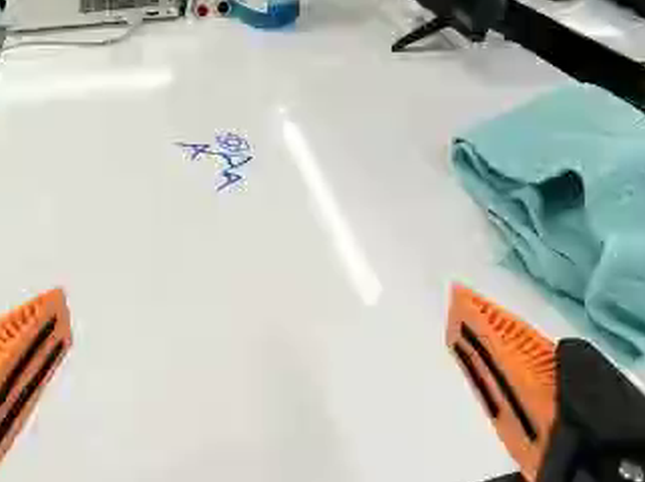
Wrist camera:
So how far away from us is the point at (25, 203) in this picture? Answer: 12.6 inches
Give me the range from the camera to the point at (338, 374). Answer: 10.2 inches
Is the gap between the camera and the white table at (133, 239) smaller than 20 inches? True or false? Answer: True
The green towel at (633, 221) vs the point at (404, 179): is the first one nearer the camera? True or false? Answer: True
